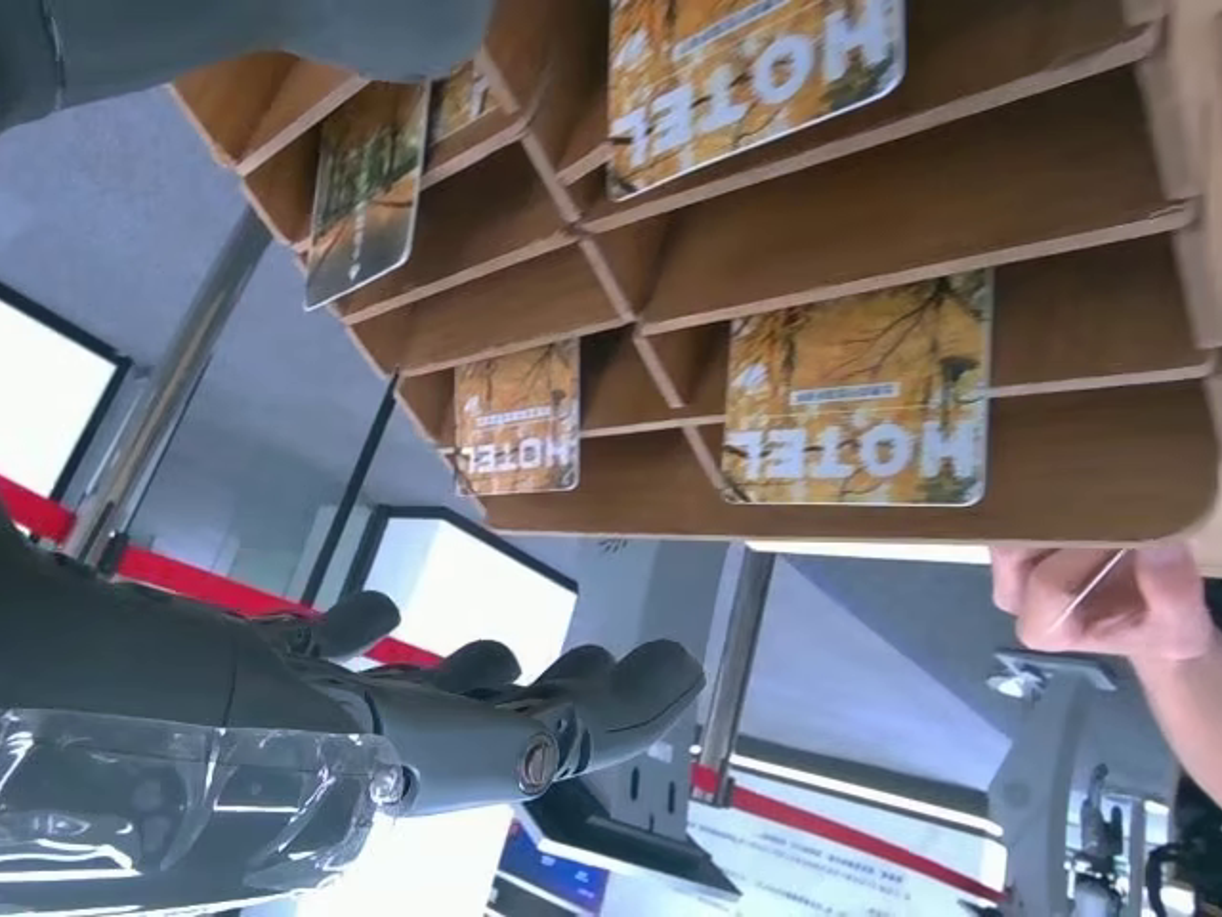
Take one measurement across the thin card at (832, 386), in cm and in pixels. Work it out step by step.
Physical size ≈ 5.2 cm
Edges: (727, 385), (983, 389)
Size in the image = √((983 - 727)² + (389 - 385)²) = 256 px
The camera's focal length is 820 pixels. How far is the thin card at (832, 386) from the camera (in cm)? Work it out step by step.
Distance = focal length × physical size / size in the image = 820 × 5.2 / 256 = 16.7 cm
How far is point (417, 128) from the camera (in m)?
0.195
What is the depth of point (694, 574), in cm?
161.8
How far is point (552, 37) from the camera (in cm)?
17.1
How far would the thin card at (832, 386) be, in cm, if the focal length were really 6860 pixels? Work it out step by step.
Distance = focal length × physical size / size in the image = 6860 × 5.2 / 256 = 139.3 cm
